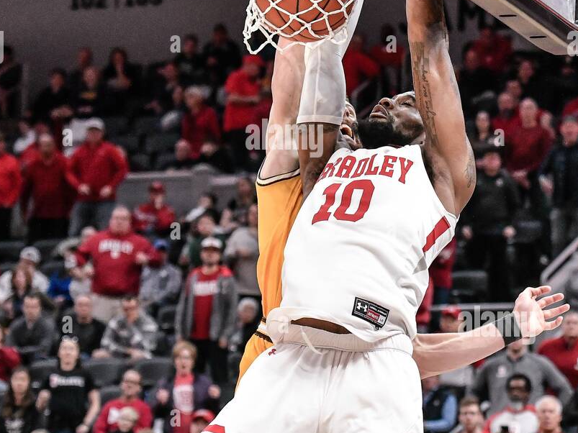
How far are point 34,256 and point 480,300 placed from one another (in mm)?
3712

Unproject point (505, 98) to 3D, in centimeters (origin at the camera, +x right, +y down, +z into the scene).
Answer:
(183, -100, 1122)

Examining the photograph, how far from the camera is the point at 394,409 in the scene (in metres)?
4.16

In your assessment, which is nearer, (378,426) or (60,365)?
(378,426)

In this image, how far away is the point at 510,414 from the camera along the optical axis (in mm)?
8969

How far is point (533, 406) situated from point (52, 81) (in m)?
6.67

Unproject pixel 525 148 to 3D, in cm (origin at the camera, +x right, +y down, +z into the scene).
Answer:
(193, -55, 1079)

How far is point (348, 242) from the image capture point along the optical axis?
4.29 m

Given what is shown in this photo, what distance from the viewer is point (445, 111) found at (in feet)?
14.5

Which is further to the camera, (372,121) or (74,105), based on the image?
(74,105)

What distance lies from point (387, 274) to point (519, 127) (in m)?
6.86

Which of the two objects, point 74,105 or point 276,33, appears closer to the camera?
point 276,33

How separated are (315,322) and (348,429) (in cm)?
36

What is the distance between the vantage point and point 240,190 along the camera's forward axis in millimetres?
11287

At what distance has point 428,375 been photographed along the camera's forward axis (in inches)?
198

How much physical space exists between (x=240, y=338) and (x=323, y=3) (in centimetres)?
583

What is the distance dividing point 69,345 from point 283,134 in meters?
5.54

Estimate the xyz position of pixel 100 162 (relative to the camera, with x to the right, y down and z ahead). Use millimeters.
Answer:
(-1687, -480, 11860)

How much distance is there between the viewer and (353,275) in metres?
4.24

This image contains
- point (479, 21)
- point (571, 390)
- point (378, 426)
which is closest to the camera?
point (378, 426)

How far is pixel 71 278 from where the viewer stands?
11.2 m

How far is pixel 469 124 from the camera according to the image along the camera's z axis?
1129cm

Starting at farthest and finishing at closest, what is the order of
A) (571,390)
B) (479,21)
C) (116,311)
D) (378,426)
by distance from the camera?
(479,21) → (116,311) → (571,390) → (378,426)
